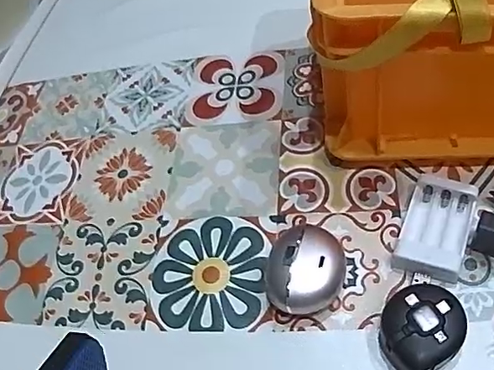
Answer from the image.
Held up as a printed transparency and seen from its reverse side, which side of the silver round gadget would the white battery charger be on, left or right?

left

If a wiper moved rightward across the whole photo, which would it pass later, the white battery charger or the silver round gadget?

the white battery charger

